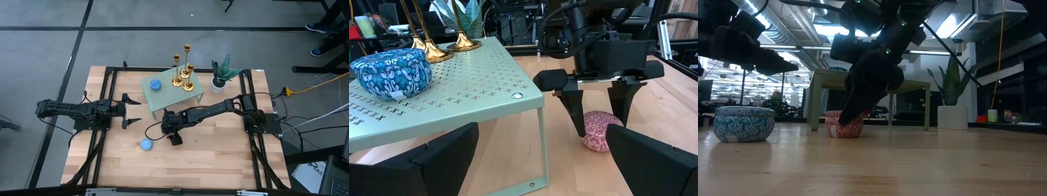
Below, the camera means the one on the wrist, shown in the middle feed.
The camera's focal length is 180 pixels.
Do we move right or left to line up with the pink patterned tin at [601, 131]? right
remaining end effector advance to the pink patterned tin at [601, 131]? 0.132 m
